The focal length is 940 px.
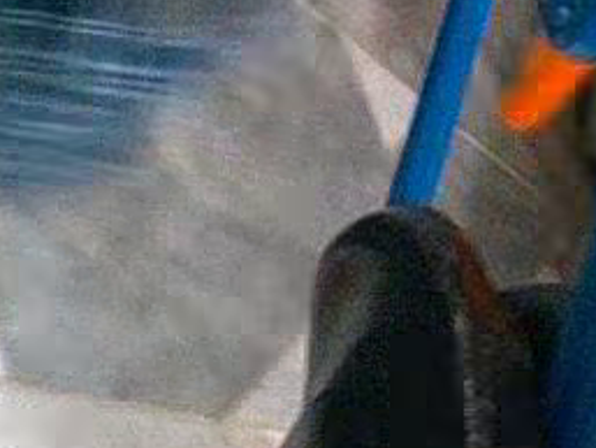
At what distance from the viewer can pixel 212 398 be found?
2.500ft

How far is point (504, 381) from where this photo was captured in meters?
0.062

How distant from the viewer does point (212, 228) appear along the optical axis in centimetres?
84.3

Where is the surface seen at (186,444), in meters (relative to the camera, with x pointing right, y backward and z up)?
(-0.087, -0.743, -0.174)

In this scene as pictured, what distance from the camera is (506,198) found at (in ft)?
2.855

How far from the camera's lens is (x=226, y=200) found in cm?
85.8

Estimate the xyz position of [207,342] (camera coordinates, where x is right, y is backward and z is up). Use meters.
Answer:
(-0.074, -0.786, -0.098)

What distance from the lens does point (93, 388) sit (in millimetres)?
761

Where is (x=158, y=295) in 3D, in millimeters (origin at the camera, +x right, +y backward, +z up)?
(-116, -806, -61)

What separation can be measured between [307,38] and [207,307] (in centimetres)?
30.8

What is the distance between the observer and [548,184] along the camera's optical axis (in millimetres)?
877

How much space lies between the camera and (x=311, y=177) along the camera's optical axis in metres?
0.873

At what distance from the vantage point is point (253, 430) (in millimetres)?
750
